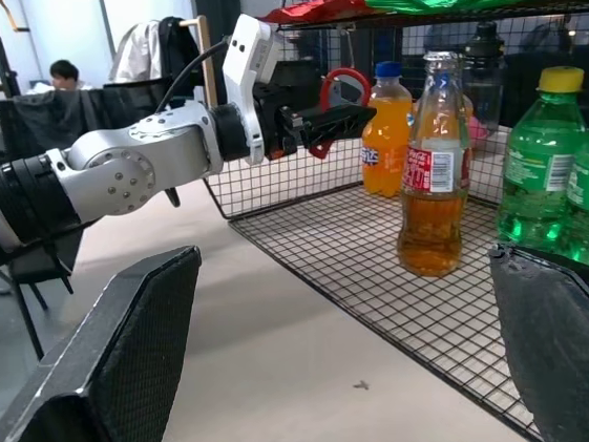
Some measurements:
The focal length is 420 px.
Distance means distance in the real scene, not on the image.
distance from the spot at <484, 80> to the spot at <349, 112> is roughly 25.8 centimetres
From the lens, the spot at <387, 114> is about 46.2 centimetres away.
From the look of it, the spot at <125, 204> is 30.0 centimetres from the camera.
Between the spot at <484, 80> and the spot at <520, 293>, the one that comes first in depth is the spot at <520, 293>.
The estimated depth of the spot at <343, 119> from the camera is 35.7 centimetres.
